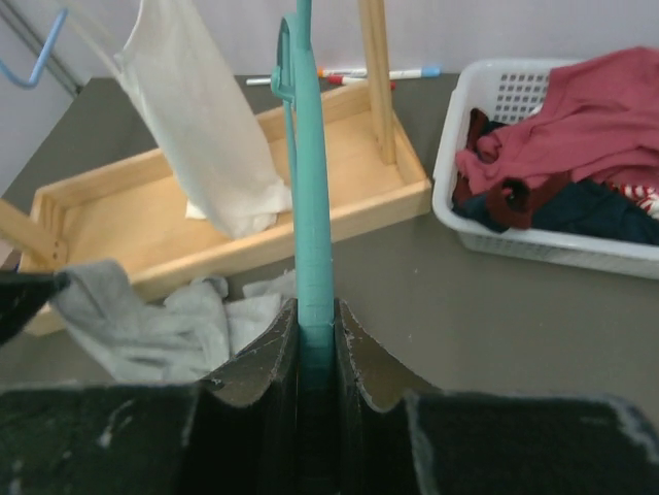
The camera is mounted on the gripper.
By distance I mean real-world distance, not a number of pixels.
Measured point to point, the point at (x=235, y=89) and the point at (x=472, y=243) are 34 cm apart.
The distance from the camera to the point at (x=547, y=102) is 50 cm.
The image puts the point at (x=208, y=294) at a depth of 48 cm.
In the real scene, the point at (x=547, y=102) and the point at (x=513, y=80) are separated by 5 cm, point to point.
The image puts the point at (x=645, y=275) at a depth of 43 cm.
